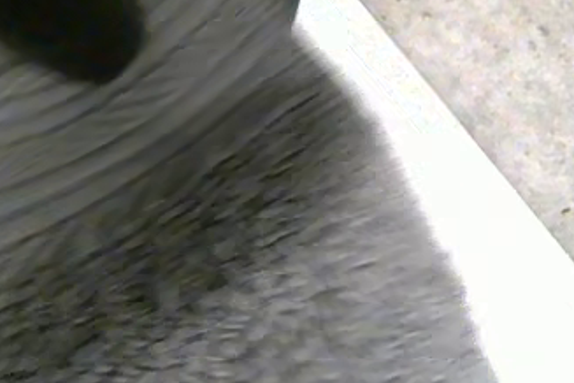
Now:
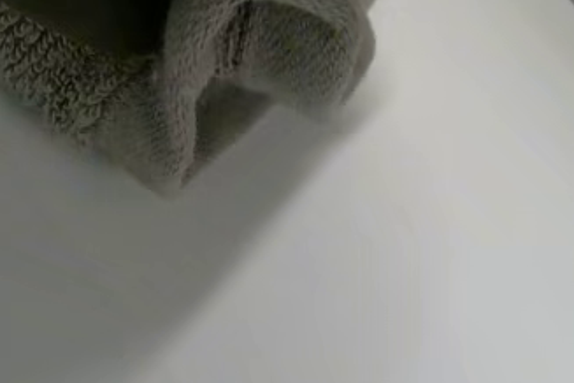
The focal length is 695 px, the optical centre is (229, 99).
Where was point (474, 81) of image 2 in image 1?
out of view
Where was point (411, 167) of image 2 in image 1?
out of view
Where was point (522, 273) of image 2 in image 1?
out of view
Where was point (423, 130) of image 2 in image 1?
out of view
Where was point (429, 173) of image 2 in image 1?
out of view
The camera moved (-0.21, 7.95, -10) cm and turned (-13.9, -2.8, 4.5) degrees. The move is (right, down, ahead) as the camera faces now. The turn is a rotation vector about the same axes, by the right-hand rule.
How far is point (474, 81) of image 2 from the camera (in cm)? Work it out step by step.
In image 1: out of view, so can't triangulate
Estimated depth ≈ 40.7 cm
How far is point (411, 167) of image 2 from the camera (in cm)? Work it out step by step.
In image 1: out of view, so can't triangulate
Estimated depth ≈ 33.3 cm
